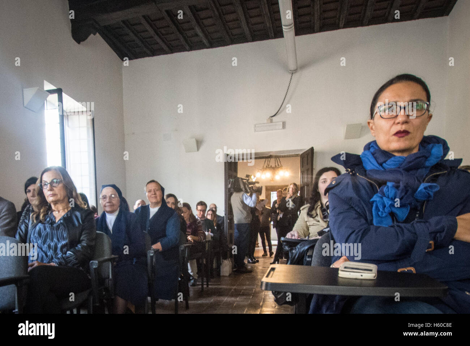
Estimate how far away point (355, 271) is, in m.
0.795
